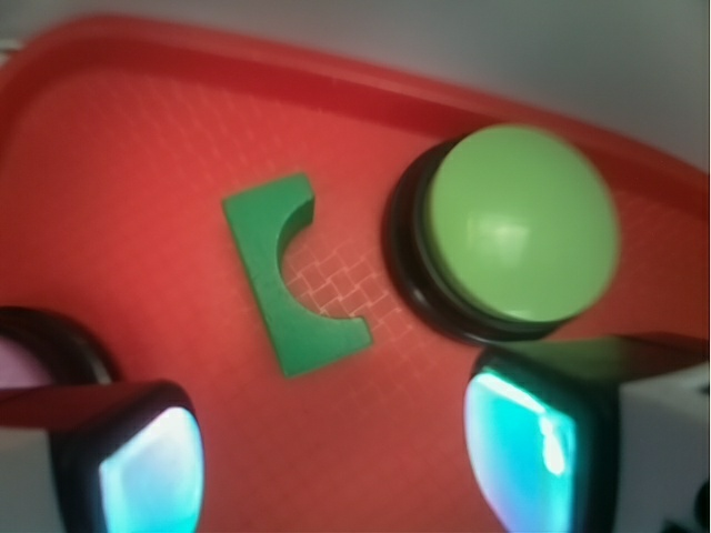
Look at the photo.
What depth would a depth sensor at the camera report for the block? Reply in plain English.
I'd estimate 10.7 centimetres.
Check: point (x=417, y=121) nearer than 10 centimetres to camera? Answer yes or no.
No
What's the distance to the green button seen at (x=523, y=224) from the camera position? Reply in plain English.
Somewhere near 11.1 centimetres.
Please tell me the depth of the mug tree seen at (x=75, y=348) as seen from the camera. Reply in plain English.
I'd need a view that shows the mug tree, and this one doesn't.
Along the viewing direction, how far away is point (x=103, y=304)? Reply in plain English.
About 12.8 centimetres.
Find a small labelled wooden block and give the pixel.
I can't answer that: there isn't a small labelled wooden block in the photo.
